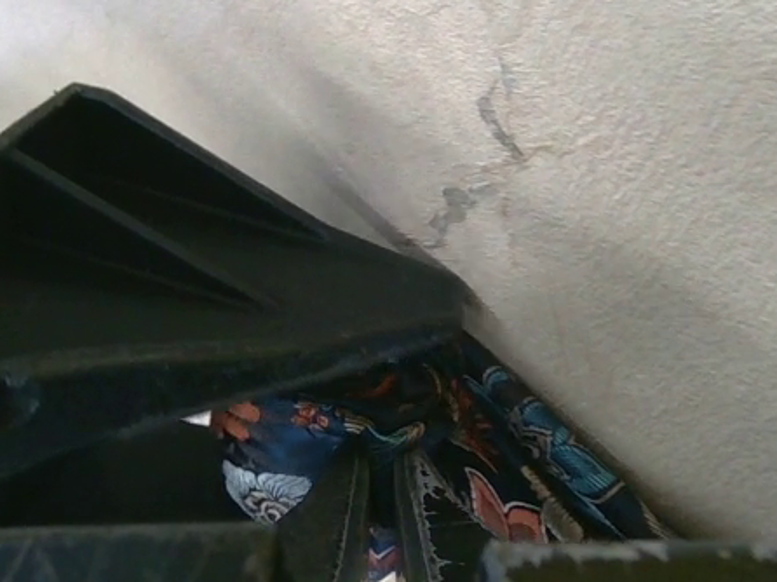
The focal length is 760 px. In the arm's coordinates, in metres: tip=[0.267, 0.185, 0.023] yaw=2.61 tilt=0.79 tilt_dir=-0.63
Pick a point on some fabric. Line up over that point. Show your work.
Fabric: at (443, 406)
Where the gripper would land: (421, 418)
Gap right in the picture ~ 0.003 m
Gap up in the picture ~ 0.003 m
Picture right, in the arm's axes = (cos(yaw), sin(yaw)) = (cos(2.61), sin(2.61)) = (-0.862, 0.507)
Picture up, in the arm's axes = (-sin(yaw), cos(yaw)) = (-0.507, -0.862)
Move = gap right * picture right + gap up * picture up = 0.003 * (-0.862, 0.507) + 0.003 * (-0.507, -0.862) = (-0.004, -0.001) m
Goal = tip + move = (0.267, 0.185) + (-0.004, -0.001) = (0.263, 0.184) m
Length of the move = sqrt((-0.004)**2 + (-0.001)**2) = 0.004 m
Lined up already (within 0.02 m)? 0.004 < 0.02, so yes
